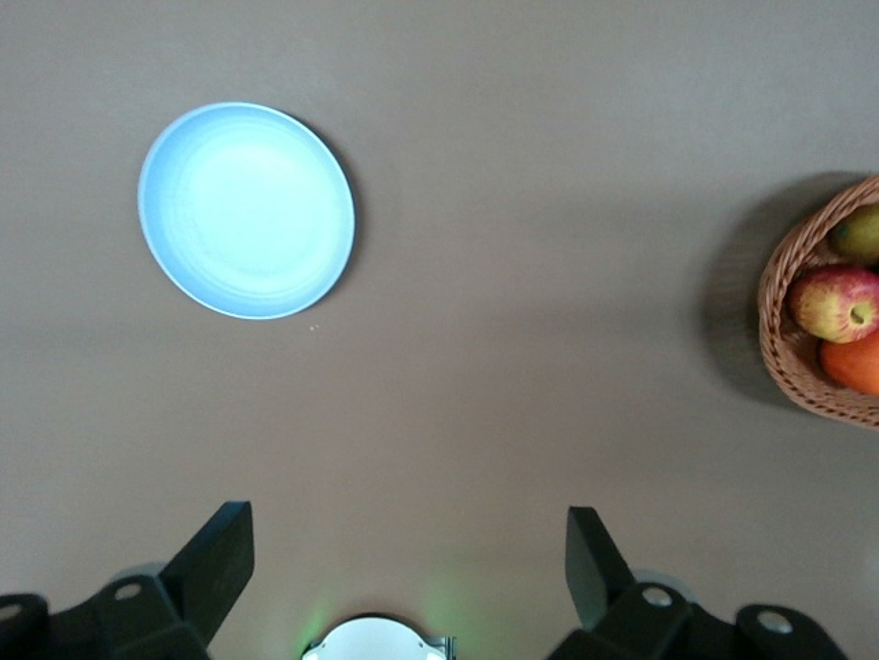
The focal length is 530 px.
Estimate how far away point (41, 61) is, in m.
0.47
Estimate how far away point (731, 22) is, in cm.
46.5
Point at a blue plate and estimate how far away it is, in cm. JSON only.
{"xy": [245, 209], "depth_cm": 51.0}
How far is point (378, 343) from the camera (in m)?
0.56
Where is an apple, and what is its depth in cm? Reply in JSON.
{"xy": [835, 301], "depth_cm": 47.2}
